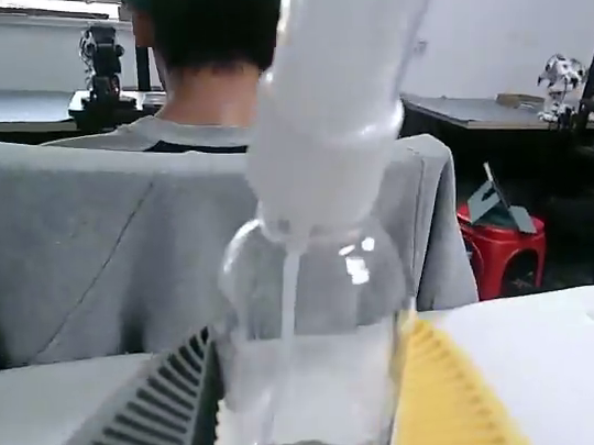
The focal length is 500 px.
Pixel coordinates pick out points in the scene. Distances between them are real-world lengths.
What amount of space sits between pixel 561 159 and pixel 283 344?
177.2 cm

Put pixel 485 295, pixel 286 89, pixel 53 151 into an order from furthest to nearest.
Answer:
pixel 485 295
pixel 53 151
pixel 286 89

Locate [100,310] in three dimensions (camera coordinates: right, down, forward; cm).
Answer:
(-15.7, 7.0, 39.7)

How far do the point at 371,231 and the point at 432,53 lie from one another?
203.5cm

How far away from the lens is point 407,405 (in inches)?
3.68

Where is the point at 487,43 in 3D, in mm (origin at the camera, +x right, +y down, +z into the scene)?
(763, -717, 2000)

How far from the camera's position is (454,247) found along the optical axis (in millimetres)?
510

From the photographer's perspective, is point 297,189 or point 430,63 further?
point 430,63

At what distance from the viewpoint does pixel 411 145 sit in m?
0.454

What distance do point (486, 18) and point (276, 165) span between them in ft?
7.131

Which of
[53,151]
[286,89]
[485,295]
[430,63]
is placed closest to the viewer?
[286,89]

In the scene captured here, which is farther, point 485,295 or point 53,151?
point 485,295

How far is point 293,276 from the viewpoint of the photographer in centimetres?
9.5

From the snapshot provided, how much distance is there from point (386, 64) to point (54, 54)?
1737 mm

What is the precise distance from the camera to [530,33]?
6.666 ft

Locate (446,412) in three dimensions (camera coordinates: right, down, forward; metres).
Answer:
(0.027, 0.035, 0.091)

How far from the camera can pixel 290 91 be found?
0.080 m

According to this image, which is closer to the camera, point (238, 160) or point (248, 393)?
point (248, 393)

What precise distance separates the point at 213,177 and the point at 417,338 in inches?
11.34

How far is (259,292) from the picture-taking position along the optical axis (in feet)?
0.326

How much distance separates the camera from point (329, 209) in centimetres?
8.9

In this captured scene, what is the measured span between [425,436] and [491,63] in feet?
7.200

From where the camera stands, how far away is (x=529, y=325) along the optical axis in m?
0.514
